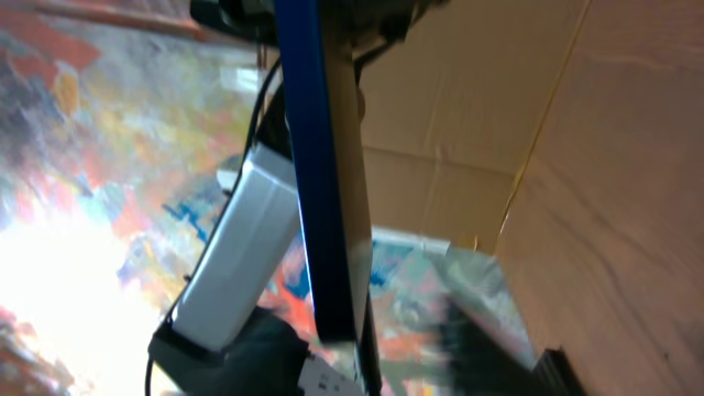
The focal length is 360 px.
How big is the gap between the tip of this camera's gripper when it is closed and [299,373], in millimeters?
282

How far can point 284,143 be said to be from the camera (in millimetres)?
231

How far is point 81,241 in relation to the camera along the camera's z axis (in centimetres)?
105.9

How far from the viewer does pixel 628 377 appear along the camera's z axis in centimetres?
38.0

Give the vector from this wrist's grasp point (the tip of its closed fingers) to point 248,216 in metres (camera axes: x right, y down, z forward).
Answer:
(-0.070, -0.021, 0.155)

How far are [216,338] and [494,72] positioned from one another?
26.75 inches

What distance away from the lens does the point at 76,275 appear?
3.661 ft

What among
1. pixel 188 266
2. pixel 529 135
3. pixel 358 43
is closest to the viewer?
pixel 358 43

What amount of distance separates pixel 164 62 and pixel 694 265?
96.7cm

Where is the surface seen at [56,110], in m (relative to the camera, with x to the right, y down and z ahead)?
(-0.751, -0.221, 0.908)

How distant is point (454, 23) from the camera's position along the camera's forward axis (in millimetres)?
682

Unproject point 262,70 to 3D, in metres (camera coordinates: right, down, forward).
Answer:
(-0.190, -0.277, 0.786)

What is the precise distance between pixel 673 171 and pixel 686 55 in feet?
0.43

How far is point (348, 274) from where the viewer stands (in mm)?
68

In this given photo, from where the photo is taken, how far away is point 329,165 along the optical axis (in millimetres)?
68

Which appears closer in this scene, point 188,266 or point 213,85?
point 213,85

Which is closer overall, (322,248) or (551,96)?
(322,248)

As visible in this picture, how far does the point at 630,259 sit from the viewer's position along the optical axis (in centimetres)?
41.0

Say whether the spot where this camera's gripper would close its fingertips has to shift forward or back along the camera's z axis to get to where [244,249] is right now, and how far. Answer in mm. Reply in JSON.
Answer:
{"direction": "forward", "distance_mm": 165}

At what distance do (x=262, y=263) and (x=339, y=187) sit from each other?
0.21 meters

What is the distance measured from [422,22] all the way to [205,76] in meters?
0.49

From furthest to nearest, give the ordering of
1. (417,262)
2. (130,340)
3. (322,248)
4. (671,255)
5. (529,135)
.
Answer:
(130,340), (417,262), (529,135), (671,255), (322,248)

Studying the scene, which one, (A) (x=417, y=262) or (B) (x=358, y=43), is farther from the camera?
(A) (x=417, y=262)

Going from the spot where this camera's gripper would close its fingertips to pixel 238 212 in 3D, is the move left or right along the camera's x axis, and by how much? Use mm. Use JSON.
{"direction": "left", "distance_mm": 77}

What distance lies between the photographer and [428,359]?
3.439ft

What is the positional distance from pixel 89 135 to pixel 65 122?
69 mm

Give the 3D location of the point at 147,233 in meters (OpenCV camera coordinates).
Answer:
(-0.573, 0.107, 1.013)
